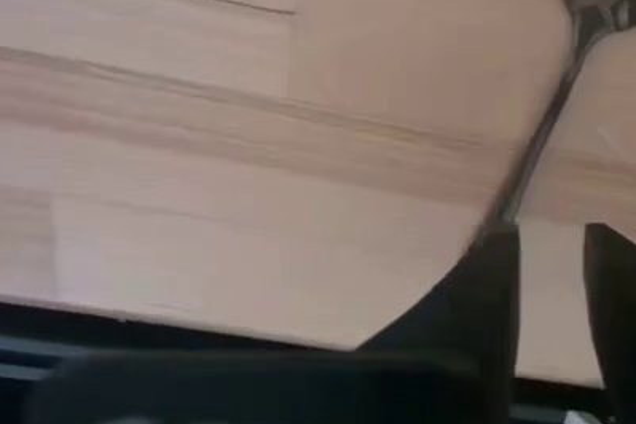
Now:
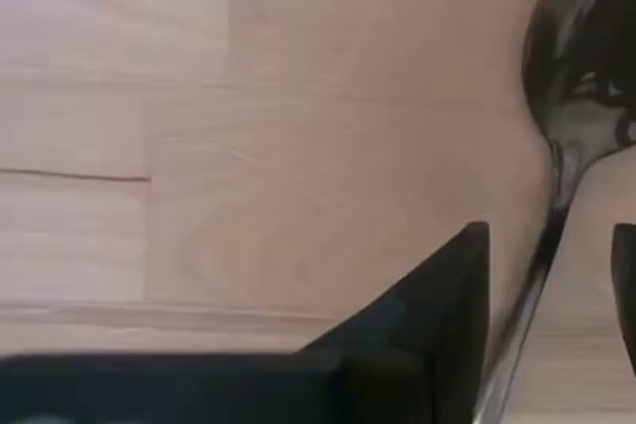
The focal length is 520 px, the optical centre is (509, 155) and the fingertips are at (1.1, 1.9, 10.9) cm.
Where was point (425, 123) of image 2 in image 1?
out of view
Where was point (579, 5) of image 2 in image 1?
out of view
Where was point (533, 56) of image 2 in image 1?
out of view
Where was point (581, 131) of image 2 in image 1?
[596, 9]
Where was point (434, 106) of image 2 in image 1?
out of view
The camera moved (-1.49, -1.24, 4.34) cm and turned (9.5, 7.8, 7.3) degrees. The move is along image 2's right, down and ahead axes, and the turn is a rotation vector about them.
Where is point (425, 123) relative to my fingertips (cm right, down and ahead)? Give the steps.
Match in image 1: out of view, so can't triangulate
Estimated depth ≈ 10.7 cm
Right of the camera = (x - centre x) · depth / focal length = (425 - 509) · 10.7 / 520 = -1.7 cm
Down from the camera = (y - centre y) · depth / focal length = (123 - 155) · 10.7 / 520 = -0.7 cm
Offset = (right, down, depth) - fingertips = (-1.7, -0.7, 10.7) - (1.1, 1.9, 10.9) = (-2.8, -2.6, -0.2) cm
Between the fingers? no
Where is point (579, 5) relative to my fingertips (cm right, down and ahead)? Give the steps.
Match in image 1: out of view, so can't triangulate
Estimated depth ≈ 9.4 cm
Right of the camera = (x - centre x) · depth / focal length = (579 - 509) · 9.4 / 520 = 1.3 cm
Down from the camera = (y - centre y) · depth / focal length = (5 - 155) · 9.4 / 520 = -2.7 cm
Offset = (right, down, depth) - fingertips = (1.3, -2.7, 9.4) - (1.1, 1.9, 10.9) = (0.2, -4.6, -1.5) cm
Between the fingers? no
